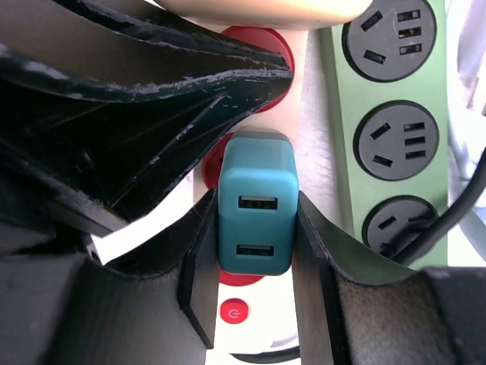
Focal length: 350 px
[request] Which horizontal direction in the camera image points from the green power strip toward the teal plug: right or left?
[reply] left
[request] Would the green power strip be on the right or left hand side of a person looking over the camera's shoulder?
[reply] right
